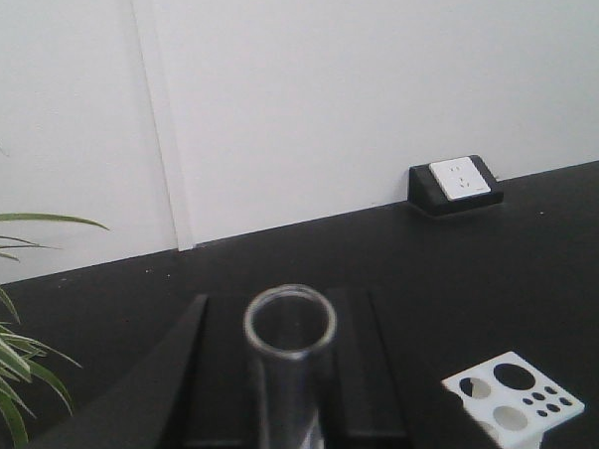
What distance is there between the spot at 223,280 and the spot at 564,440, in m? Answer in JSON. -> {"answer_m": 0.460}
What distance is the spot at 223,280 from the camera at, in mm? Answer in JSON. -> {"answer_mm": 734}
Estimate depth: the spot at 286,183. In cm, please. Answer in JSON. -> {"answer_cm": 86.1}
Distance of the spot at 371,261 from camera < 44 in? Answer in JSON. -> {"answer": true}
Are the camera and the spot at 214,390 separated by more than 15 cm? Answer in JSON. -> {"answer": false}
